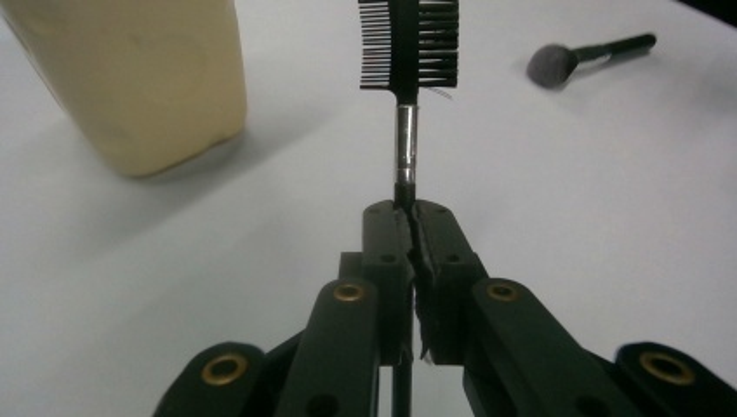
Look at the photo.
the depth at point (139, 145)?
0.183 m.

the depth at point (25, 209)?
0.185 m.

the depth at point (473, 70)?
0.312 m.

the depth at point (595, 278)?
0.214 m.

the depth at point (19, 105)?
0.219 m.

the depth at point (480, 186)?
0.240 m.

